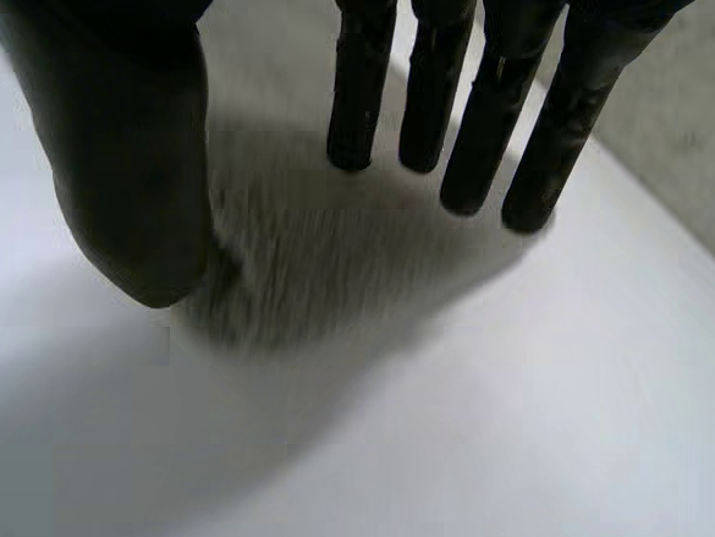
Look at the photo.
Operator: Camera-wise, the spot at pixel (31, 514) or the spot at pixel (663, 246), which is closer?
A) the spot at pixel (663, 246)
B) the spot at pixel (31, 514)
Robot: B
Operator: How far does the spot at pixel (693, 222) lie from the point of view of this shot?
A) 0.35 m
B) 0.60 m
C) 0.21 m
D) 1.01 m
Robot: B
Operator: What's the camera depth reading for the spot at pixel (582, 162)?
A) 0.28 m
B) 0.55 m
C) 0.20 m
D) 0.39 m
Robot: B
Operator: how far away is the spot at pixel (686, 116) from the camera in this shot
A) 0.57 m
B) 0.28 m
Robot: A
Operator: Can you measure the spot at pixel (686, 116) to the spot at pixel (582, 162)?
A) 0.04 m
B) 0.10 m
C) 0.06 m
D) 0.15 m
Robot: D
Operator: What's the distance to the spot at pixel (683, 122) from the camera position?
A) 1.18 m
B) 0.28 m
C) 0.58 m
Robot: C
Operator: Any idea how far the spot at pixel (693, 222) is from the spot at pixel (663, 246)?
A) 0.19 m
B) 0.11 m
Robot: B
